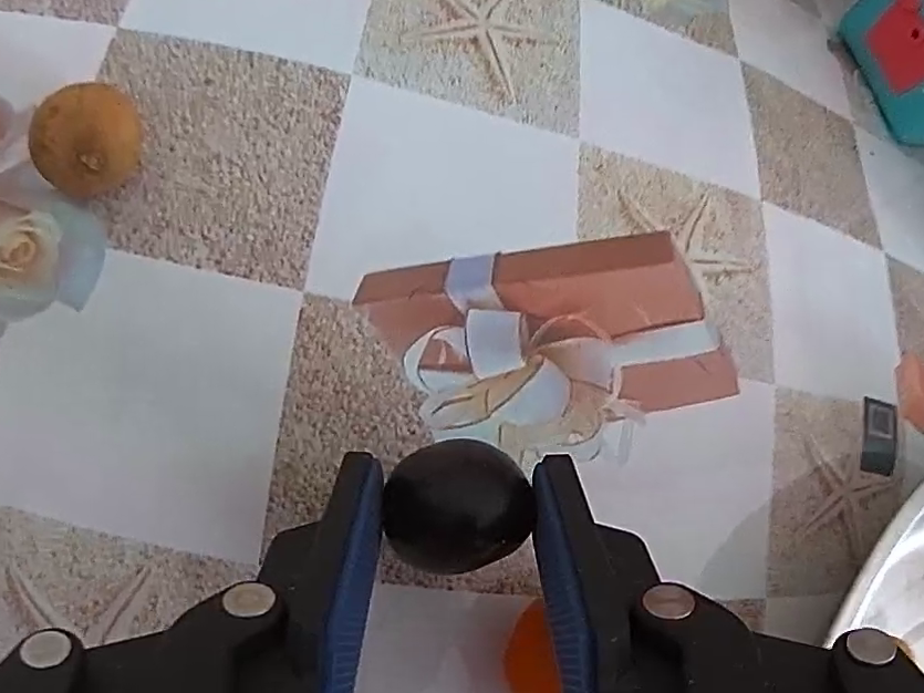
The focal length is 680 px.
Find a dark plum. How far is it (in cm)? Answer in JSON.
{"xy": [458, 527], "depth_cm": 11.6}
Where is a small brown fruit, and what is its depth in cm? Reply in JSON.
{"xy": [84, 140], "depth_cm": 12.6}
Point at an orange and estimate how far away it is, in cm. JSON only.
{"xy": [532, 676], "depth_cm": 11.8}
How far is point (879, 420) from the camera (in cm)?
19.1
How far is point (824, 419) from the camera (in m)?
0.184
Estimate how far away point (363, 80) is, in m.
0.174
